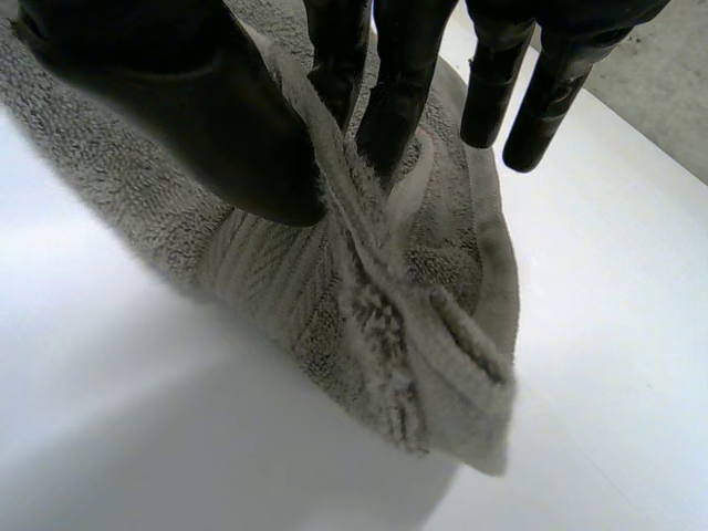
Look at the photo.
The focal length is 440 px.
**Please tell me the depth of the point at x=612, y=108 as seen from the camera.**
Depth: 58.8 cm.

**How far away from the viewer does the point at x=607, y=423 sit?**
It's roughly 26.3 cm from the lens.

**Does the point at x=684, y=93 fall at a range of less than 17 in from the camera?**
Nope

